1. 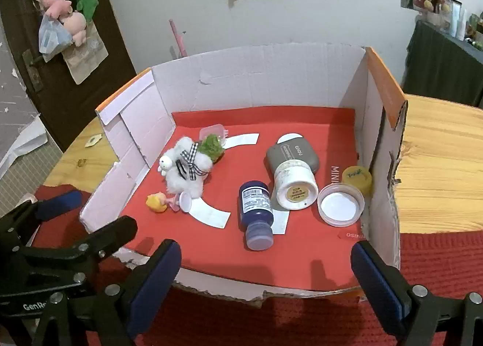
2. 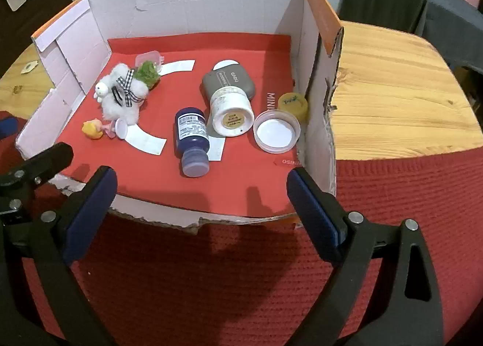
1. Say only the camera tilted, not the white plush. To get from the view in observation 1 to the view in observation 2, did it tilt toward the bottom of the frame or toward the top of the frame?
toward the bottom of the frame
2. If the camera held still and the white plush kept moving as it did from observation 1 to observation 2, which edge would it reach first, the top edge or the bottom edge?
the top edge
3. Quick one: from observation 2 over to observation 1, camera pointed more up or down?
up
